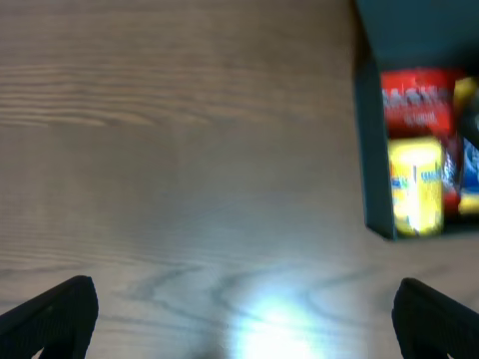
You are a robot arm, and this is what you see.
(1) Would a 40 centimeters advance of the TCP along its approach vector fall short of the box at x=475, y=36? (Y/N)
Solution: N.
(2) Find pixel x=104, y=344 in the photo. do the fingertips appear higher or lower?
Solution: The fingertips are higher in the photo.
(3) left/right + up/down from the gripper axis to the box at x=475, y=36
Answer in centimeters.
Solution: It's 22.0 centimeters right and 6.0 centimeters up.
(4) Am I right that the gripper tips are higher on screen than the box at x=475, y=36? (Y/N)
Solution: N.
